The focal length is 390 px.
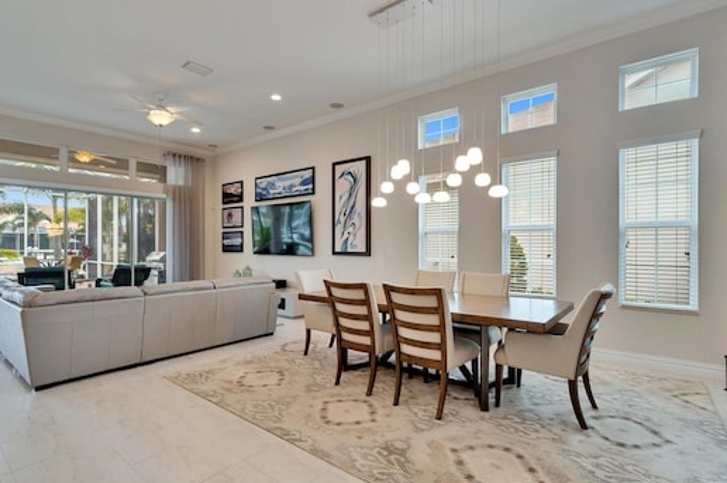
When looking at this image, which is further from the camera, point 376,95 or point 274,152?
point 274,152

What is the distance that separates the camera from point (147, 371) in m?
3.67

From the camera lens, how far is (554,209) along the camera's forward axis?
4277 millimetres

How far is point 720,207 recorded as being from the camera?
343 centimetres

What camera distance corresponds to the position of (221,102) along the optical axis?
5687 mm

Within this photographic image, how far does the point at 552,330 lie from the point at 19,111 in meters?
7.96

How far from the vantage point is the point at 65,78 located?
4.78 metres

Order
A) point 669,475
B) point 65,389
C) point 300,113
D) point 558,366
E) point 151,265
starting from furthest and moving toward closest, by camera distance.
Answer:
point 151,265 → point 300,113 → point 65,389 → point 558,366 → point 669,475

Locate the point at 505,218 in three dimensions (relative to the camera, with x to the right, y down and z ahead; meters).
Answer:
(1.66, -0.27, 4.60)

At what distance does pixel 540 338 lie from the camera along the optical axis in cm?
273

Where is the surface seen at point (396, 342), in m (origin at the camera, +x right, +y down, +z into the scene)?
(0.25, 0.77, 2.99)

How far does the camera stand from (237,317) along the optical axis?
452 centimetres

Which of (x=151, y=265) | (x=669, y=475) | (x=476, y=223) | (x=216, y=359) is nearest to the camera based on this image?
(x=669, y=475)

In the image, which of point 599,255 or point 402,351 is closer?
point 402,351

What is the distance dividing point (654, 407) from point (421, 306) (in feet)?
6.17

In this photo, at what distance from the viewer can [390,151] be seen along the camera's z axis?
5.59m

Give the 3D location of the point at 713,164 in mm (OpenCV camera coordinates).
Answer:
(3056, -681, 3458)

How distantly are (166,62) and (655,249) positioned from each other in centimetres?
551

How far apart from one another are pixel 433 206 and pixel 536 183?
1.31 m

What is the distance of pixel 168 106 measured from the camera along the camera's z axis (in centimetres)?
577

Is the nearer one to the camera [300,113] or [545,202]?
[545,202]

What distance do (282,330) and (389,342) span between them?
251 cm

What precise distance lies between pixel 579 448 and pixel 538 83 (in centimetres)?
364
